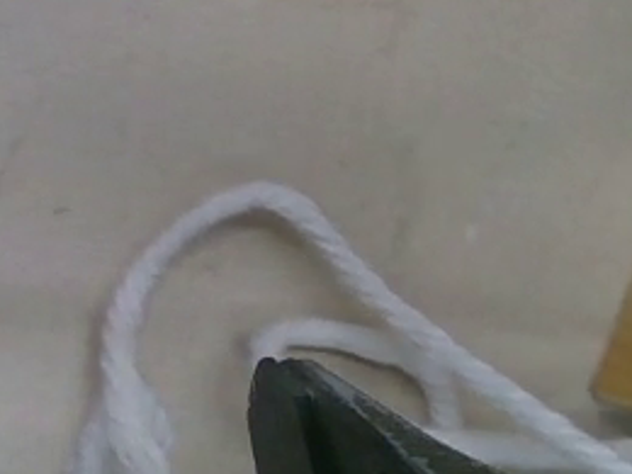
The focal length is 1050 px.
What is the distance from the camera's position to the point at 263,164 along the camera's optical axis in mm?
232

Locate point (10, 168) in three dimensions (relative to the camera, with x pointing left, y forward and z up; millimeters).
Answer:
(63, 212, 14)

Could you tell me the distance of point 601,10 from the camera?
0.26m

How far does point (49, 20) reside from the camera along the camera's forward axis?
0.21 m

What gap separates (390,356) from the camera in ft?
0.80

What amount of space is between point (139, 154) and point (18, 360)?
0.168ft

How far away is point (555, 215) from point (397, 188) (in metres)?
0.04

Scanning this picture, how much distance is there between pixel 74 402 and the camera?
22.0cm

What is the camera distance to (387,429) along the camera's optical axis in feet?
0.40

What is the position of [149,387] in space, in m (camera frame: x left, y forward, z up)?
(0.036, 0.225, -0.033)

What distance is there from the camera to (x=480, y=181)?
250 millimetres

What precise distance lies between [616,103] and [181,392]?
4.73 inches

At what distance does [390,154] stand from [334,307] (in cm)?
3.6

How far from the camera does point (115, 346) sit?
0.22m

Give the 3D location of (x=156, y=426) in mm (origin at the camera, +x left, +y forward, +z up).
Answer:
(34, 225, -41)

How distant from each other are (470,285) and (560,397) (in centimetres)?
3.4

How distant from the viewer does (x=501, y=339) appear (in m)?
0.26
